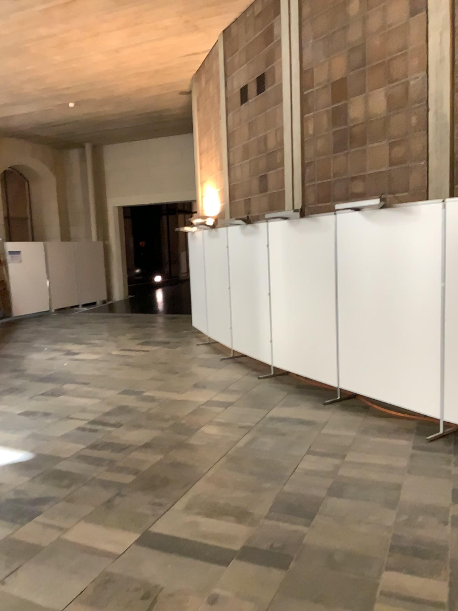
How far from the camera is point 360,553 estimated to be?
8.87 ft

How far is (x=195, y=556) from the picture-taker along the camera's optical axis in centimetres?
276

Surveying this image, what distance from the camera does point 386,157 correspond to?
4895mm

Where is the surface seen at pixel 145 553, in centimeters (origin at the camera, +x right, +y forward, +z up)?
(-45, 280, -140)

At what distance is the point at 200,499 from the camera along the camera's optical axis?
3.35m

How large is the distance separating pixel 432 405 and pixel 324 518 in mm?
1755

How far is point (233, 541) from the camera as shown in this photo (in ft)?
9.42

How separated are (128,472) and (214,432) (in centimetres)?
95

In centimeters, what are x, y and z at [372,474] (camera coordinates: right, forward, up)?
(101, 357, -124)

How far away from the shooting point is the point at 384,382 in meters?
4.82

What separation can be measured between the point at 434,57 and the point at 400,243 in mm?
1573

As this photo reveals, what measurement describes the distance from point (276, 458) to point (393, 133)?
3.17 metres

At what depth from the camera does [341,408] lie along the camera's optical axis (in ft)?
16.4

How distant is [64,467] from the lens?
387 cm

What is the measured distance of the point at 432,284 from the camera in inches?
165

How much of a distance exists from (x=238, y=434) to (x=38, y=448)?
1686 mm

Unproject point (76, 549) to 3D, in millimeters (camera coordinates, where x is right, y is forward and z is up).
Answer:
(-852, 2857, -1406)
